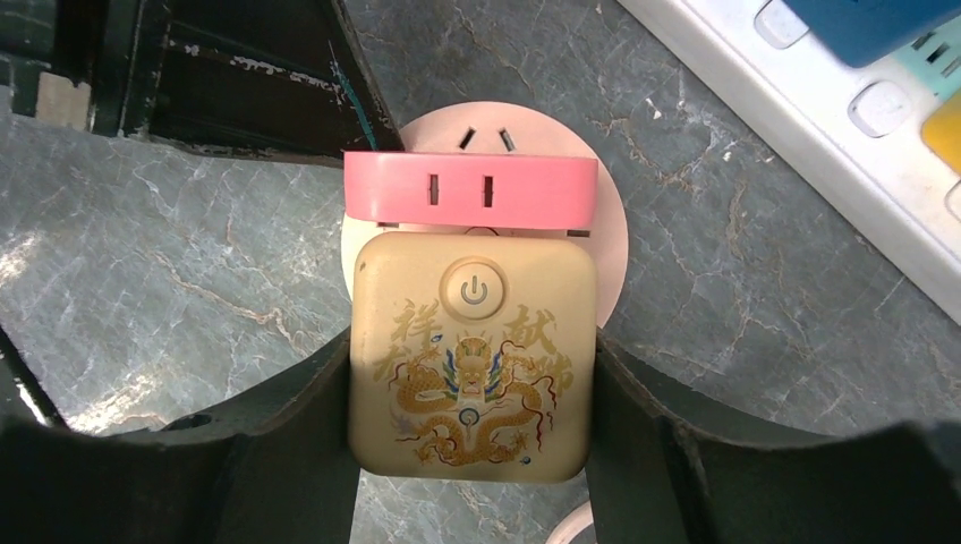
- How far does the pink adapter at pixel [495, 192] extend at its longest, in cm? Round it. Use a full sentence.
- The overall length of the pink adapter at pixel [495, 192] works out to 6 centimeters.
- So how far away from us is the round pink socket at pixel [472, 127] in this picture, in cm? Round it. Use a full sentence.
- The estimated depth of the round pink socket at pixel [472, 127] from the camera is 17 centimeters.
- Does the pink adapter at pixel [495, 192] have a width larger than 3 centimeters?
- no
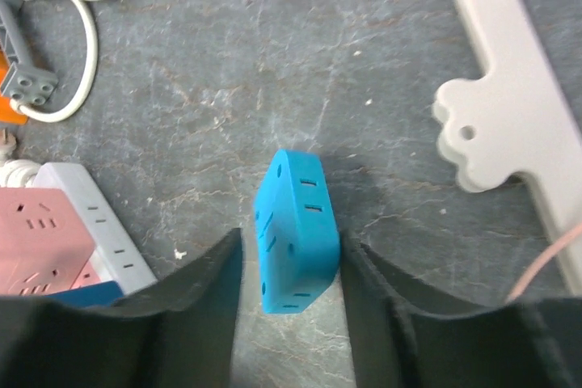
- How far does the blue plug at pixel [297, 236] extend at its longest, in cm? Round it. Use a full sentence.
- The overall length of the blue plug at pixel [297, 236] works out to 7 centimeters.
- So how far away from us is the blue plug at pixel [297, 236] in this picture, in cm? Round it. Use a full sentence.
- The estimated depth of the blue plug at pixel [297, 236] from the camera is 13 centimeters.
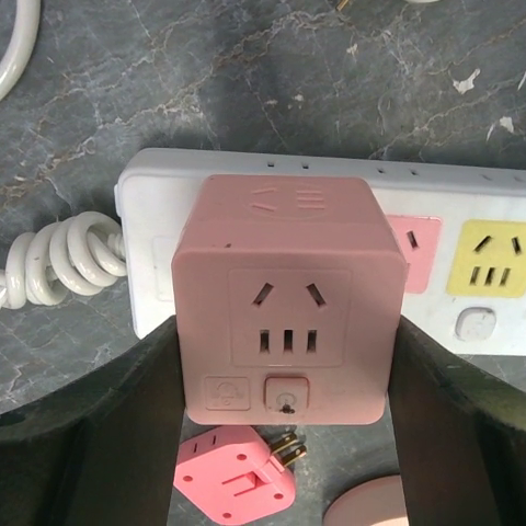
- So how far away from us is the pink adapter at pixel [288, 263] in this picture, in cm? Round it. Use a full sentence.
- The estimated depth of the pink adapter at pixel [288, 263] from the camera is 12 centimeters.
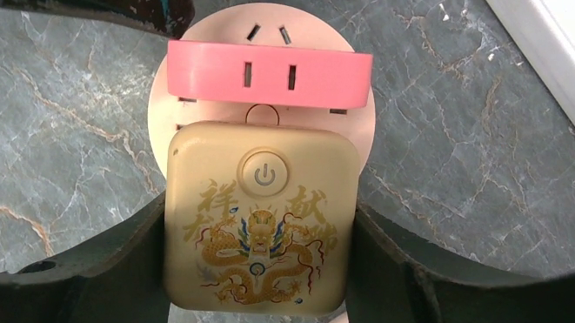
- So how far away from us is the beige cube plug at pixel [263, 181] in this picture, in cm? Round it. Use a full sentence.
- The estimated depth of the beige cube plug at pixel [263, 181] from the camera is 11 centimeters.
